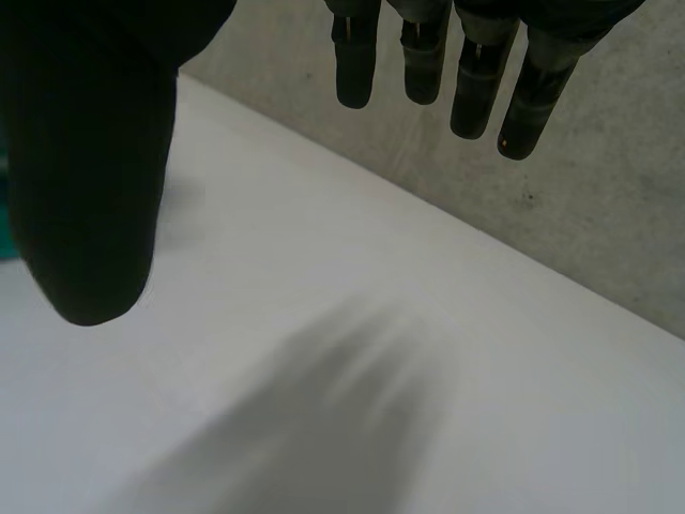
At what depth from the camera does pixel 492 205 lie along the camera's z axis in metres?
0.63

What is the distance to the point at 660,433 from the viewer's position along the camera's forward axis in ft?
1.09

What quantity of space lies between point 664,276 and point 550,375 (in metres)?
0.32

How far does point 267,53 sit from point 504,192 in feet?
1.59

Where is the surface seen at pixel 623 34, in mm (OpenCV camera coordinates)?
(344, -265, 505)

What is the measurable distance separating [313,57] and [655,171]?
1.759 ft

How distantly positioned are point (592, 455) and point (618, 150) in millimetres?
409

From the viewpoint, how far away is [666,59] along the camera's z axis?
1.613ft

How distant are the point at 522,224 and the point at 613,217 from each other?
0.11 m

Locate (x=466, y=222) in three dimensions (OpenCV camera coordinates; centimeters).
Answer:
(19.7, -4.8, 65.2)

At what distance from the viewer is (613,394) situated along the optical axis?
35.9cm

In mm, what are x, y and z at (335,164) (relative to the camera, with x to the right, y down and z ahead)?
(-5, -142, 675)

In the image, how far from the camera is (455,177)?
2.122ft

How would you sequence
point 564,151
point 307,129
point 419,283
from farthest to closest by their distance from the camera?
point 307,129 → point 564,151 → point 419,283

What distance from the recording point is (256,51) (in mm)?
775

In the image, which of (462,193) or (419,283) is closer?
(419,283)

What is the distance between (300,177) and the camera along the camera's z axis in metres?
0.56

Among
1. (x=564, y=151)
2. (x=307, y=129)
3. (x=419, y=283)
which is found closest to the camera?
(x=419, y=283)

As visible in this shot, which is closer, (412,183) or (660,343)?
(660,343)

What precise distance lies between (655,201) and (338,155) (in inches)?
18.20

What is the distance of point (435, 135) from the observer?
0.65m

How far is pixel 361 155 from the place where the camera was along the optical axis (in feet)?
2.35

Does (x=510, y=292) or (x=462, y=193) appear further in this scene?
(x=462, y=193)
